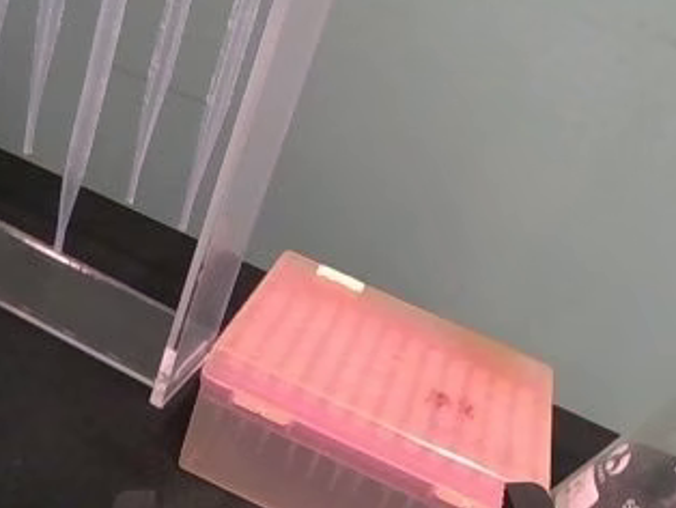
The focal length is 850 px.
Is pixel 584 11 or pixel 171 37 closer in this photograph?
pixel 171 37

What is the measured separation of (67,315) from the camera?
33.7 cm

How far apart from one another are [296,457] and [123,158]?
596 mm

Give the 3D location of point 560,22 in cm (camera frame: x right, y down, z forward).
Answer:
(16.5, -17.3, 64.6)

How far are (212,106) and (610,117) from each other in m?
0.46

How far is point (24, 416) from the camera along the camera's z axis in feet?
0.94

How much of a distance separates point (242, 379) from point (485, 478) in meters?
0.08

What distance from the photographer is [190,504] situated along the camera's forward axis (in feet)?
0.93

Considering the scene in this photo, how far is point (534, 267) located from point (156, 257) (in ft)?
1.41

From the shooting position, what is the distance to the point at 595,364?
30.95 inches

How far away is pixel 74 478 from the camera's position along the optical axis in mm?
273

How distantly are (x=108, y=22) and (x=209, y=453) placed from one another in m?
0.15

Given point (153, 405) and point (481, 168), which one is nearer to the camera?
point (153, 405)

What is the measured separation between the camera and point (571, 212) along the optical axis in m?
0.72

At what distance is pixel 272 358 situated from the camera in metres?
0.28

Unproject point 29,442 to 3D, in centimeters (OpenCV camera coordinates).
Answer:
(-10.4, 6.4, 27.8)

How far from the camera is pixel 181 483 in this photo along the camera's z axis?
288mm

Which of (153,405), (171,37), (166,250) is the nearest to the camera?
(171,37)

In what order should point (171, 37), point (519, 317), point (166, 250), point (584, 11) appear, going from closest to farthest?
point (171, 37), point (166, 250), point (584, 11), point (519, 317)

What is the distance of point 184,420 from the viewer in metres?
0.32

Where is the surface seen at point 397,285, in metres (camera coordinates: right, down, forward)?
(0.053, 0.028, 0.783)

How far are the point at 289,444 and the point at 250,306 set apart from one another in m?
0.05
